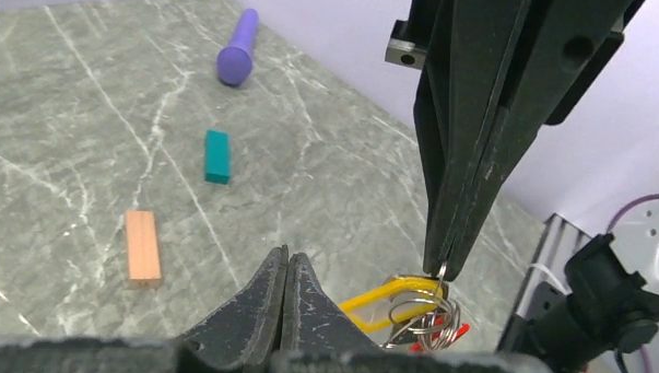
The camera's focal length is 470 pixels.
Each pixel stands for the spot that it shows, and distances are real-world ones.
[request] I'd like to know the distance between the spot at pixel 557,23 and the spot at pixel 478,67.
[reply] about 2cm
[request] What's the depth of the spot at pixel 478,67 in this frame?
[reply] about 14cm
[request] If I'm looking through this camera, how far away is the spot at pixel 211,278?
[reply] about 42cm
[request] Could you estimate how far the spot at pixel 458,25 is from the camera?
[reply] about 14cm
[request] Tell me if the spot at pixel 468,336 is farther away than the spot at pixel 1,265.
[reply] yes
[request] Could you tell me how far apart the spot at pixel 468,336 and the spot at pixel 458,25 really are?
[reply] about 42cm
